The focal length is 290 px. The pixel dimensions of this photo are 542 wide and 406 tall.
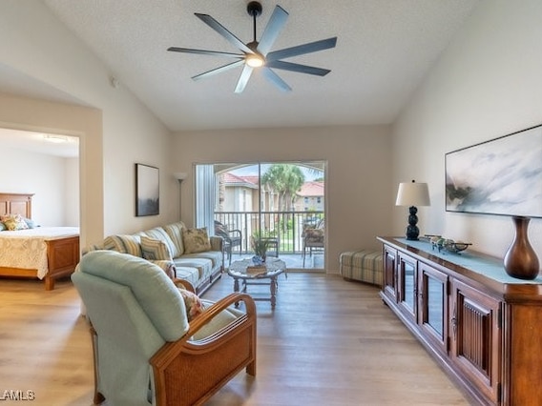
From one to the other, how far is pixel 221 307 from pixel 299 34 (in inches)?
103

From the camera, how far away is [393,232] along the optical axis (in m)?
4.52

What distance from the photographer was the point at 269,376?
203cm

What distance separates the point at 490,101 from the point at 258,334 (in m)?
2.85

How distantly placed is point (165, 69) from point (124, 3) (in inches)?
33.4

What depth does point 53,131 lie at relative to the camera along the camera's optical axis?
9.80 ft

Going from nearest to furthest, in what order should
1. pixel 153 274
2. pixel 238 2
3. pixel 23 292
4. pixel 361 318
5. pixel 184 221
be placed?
1. pixel 153 274
2. pixel 238 2
3. pixel 361 318
4. pixel 23 292
5. pixel 184 221

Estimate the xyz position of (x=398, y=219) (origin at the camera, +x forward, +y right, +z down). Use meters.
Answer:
(4.35, 1.94, 0.25)

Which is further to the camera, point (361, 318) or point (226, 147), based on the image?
point (226, 147)

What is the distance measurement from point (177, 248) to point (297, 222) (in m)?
2.18

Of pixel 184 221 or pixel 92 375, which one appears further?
pixel 184 221

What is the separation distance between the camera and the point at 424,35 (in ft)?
9.36

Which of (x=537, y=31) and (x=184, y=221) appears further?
(x=184, y=221)

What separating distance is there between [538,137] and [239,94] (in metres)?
3.17

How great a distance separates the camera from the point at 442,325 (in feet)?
6.84

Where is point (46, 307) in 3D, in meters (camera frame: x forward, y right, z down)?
(3.33, -2.59, 1.21)

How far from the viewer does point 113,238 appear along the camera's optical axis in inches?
115

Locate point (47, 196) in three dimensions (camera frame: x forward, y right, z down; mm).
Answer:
(6500, -5038, -140)

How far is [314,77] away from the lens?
3537mm

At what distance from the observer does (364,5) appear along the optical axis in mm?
2526

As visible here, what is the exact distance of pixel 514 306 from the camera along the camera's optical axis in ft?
4.66

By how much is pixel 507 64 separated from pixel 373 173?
2549 mm

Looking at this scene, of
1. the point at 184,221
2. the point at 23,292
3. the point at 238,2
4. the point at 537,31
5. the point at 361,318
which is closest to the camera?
the point at 537,31
